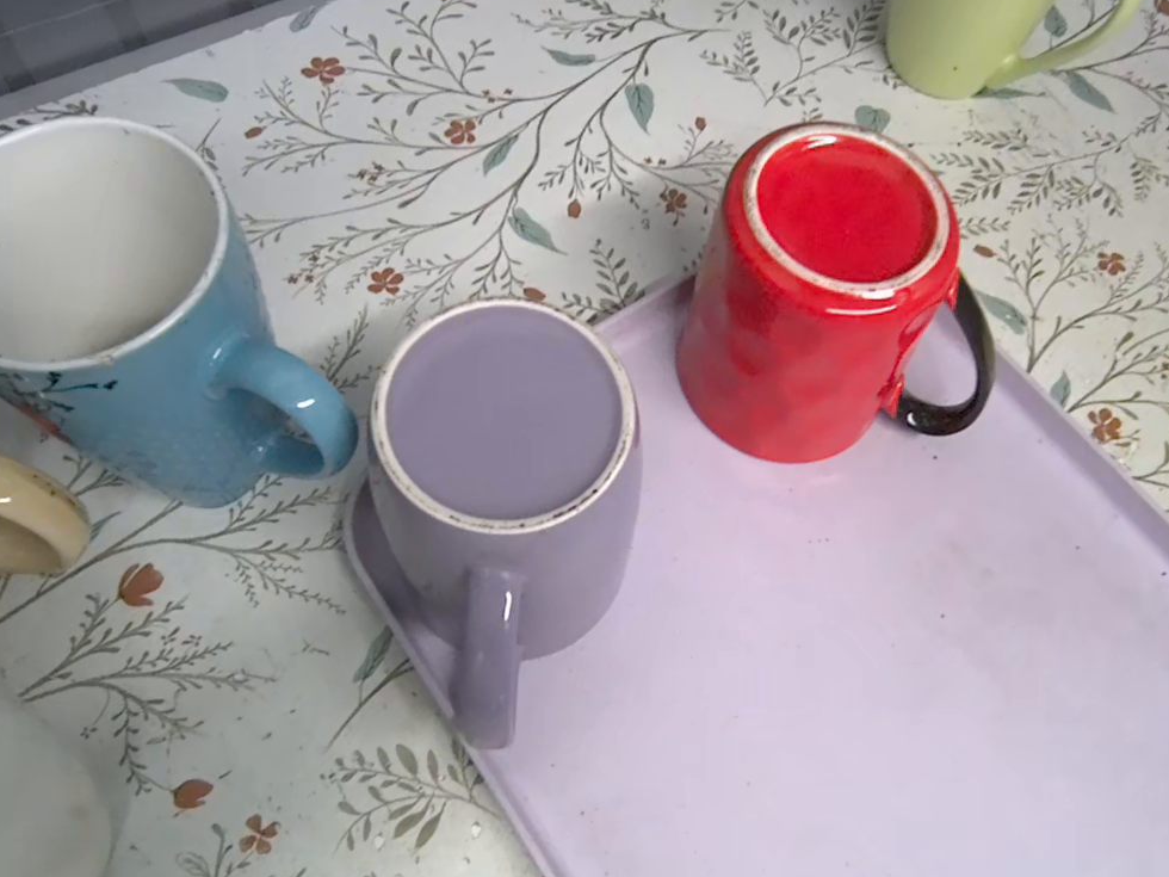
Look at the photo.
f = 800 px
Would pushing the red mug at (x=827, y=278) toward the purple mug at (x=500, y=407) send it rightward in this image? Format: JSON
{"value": "no"}

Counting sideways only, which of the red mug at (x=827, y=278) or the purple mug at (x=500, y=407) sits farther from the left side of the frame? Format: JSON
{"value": "the red mug"}

